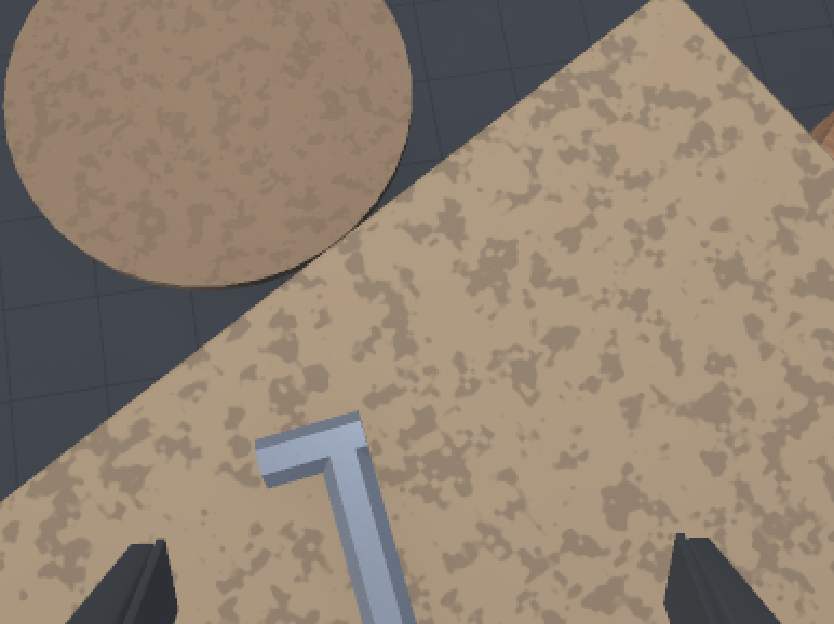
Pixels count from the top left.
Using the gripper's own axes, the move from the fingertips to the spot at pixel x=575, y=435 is 23 millimetres to the right, 5 millimetres up and 22 millimetres forward.
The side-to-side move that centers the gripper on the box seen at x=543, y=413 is 18 millimetres to the right.
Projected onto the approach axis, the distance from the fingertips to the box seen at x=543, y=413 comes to 24 millimetres.
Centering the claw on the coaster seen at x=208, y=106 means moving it 49 millimetres to the left and 30 millimetres up.
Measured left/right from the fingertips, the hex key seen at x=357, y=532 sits 9 millimetres to the left.
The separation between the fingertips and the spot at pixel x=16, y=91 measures 155 millimetres.
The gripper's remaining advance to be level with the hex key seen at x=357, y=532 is 8 millimetres.
